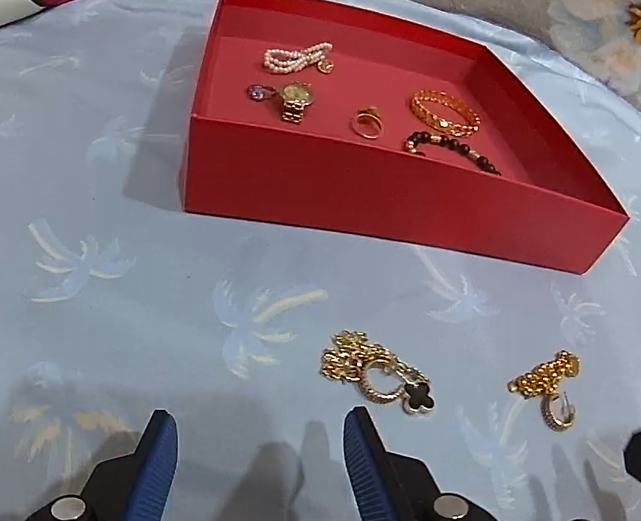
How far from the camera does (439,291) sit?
0.210 metres

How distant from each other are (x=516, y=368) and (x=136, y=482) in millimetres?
168

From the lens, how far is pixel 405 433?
0.155 meters

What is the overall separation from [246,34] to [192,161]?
0.760ft

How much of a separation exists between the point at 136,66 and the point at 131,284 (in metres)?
0.199

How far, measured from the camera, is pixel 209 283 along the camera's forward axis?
0.176 metres

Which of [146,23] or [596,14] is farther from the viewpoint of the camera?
[596,14]

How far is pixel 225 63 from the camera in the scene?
31.6 cm

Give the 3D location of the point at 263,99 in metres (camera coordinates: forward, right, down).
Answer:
(0.288, -0.034, -0.105)

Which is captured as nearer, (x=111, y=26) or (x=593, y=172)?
(x=593, y=172)

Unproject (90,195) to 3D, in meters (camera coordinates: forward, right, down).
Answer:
(0.192, -0.103, -0.031)

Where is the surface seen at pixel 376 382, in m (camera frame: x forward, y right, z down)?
(0.166, 0.021, 0.044)

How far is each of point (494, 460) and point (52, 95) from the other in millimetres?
305

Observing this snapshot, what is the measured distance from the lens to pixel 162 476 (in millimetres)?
96

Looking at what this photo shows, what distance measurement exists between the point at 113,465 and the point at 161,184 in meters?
0.152

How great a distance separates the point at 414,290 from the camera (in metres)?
0.206

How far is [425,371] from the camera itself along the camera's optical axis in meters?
0.177

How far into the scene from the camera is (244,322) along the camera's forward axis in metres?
0.168

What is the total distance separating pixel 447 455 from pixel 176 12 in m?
0.402

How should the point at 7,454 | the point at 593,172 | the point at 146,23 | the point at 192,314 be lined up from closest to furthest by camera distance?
the point at 7,454 → the point at 192,314 → the point at 593,172 → the point at 146,23

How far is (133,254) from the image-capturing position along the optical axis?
0.575ft

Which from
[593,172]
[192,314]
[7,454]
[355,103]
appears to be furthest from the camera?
[355,103]

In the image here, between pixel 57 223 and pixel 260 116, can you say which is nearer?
pixel 57 223
